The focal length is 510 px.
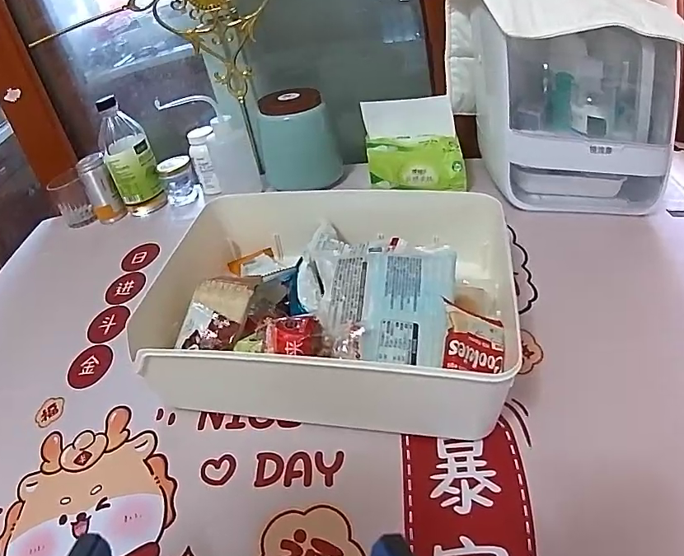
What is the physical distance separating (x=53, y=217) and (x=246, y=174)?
40.8cm

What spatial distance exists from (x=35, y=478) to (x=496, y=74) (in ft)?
2.124

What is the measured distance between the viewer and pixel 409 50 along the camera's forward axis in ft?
2.309

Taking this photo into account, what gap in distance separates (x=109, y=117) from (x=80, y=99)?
0.392 ft

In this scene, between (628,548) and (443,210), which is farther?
(443,210)

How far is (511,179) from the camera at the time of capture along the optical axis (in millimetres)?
603

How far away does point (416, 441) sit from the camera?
0.375 meters

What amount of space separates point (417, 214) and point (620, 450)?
0.296 m

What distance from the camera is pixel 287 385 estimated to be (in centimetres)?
36.2

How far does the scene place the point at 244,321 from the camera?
1.462 feet

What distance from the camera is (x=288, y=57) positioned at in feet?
2.327

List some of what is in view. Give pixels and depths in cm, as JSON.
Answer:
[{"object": "cream plastic bin", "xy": [320, 395], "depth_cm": 36.2}]

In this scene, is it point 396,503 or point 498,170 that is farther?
point 498,170

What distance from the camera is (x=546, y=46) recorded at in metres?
0.507

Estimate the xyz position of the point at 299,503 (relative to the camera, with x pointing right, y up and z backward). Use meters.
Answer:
(-0.028, -0.164, -0.341)

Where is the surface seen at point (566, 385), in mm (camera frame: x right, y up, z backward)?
(200, -81, -406)

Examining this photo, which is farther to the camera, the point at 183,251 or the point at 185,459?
the point at 183,251

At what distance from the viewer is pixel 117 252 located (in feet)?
2.189
